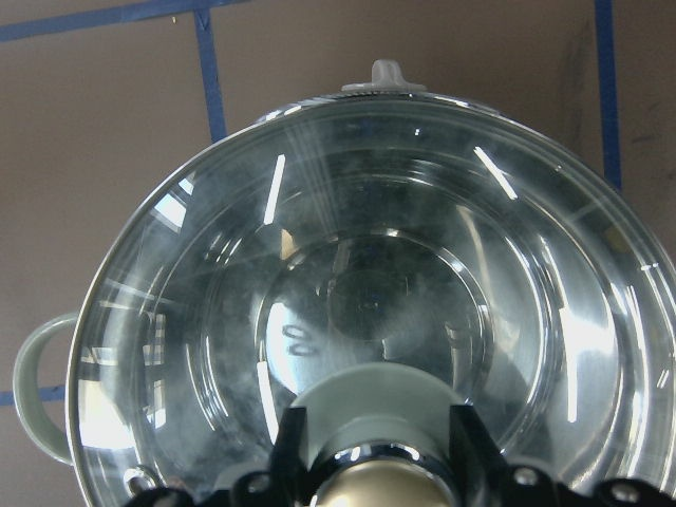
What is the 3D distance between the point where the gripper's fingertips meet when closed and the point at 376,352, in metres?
0.086

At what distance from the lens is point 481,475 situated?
0.398 feet

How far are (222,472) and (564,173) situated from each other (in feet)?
0.646

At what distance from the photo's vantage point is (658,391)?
18.7 cm

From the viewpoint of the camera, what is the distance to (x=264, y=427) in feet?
0.795

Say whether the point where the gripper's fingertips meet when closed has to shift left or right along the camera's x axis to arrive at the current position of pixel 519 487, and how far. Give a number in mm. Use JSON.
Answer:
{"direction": "right", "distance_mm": 28}

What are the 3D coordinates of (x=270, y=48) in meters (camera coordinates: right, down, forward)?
(-0.045, -0.125, 0.301)

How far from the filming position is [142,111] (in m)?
0.309

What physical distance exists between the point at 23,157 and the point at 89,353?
7.66 inches

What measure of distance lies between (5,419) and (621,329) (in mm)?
387

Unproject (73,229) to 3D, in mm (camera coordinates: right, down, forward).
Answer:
(-178, -13, 320)

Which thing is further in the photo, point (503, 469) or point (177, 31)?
point (177, 31)

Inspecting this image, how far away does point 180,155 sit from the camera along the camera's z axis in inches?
12.26

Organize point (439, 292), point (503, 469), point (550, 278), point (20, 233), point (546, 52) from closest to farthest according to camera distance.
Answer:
point (503, 469) < point (550, 278) < point (439, 292) < point (546, 52) < point (20, 233)

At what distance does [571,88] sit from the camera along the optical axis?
11.72 inches

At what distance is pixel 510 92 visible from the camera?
29.9 cm

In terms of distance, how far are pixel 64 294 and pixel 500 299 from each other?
27.7 cm

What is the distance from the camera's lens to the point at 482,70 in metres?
0.298

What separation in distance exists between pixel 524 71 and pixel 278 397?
238mm

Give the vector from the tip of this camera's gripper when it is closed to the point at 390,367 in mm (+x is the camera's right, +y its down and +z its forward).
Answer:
(4, -21, 2)

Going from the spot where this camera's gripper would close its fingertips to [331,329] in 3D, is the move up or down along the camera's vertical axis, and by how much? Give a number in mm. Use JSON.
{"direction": "up", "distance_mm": 21}

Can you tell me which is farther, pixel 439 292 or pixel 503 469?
pixel 439 292

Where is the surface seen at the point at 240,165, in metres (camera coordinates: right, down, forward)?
(-0.042, -0.035, 0.199)

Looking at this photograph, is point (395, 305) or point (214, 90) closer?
point (395, 305)

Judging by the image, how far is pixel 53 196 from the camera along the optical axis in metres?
0.318

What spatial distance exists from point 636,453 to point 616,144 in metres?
0.189

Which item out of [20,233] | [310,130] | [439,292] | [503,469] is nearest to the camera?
[503,469]
